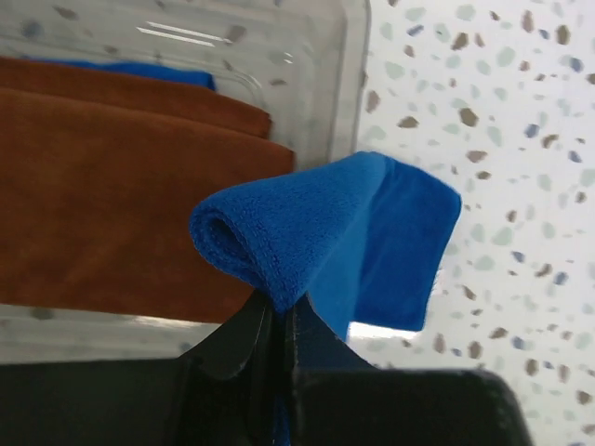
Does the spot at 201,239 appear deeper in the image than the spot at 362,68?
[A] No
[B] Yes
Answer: A
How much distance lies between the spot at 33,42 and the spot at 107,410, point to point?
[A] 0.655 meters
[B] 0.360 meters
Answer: B
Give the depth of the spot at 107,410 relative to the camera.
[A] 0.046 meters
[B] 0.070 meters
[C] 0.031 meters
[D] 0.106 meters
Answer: C
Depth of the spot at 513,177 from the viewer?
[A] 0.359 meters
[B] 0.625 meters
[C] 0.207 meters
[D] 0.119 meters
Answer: A
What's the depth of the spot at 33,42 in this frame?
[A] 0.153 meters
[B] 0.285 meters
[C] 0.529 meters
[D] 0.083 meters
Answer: B
